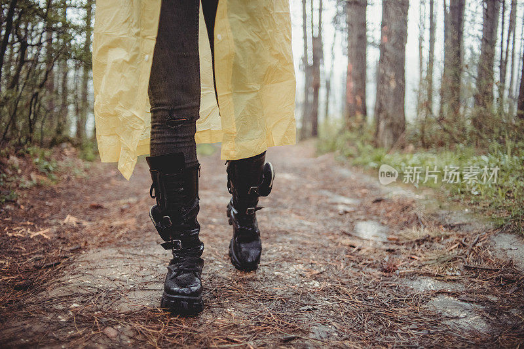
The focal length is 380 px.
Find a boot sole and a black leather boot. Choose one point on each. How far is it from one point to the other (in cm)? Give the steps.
Boot sole: pixel (182, 304), depth ≈ 89.8 cm
Black leather boot: pixel (179, 230), depth ≈ 96.4 cm
Difference in the image plane ≈ 16.3 cm
Depth difference = 96.4 - 89.8 = 6.6 cm
Total distance = sqrt(difference in the image plane^2 + depth difference^2) = sqrt(16.3^2 + 6.6^2) = 17.6 cm
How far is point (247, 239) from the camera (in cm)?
118.6
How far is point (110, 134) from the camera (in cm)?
93.7
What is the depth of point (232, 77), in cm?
98.1
